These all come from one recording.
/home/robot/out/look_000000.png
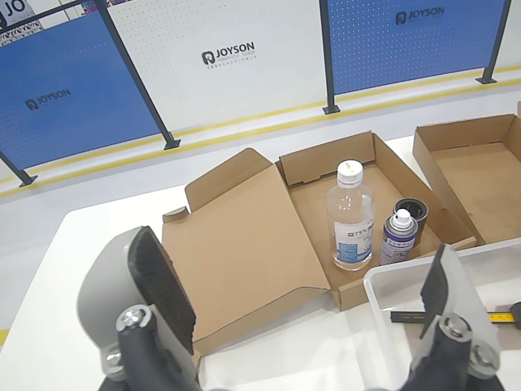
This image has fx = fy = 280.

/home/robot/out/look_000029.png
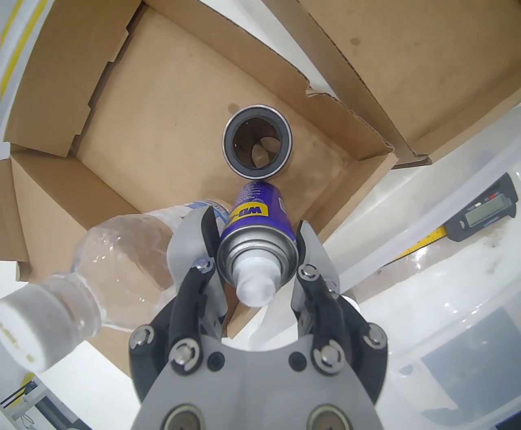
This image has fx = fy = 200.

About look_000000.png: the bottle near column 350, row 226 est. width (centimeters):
6.3
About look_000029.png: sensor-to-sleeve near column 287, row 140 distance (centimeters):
13.3
